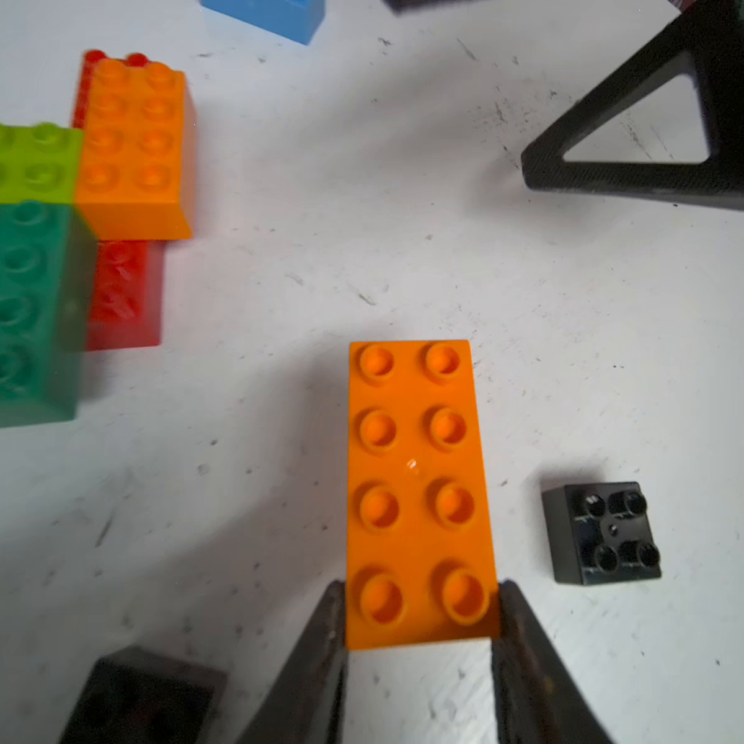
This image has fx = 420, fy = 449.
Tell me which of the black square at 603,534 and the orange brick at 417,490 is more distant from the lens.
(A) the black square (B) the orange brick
A
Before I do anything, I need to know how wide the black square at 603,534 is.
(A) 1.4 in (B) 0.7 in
A
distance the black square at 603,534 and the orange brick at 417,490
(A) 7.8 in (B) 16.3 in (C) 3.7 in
C
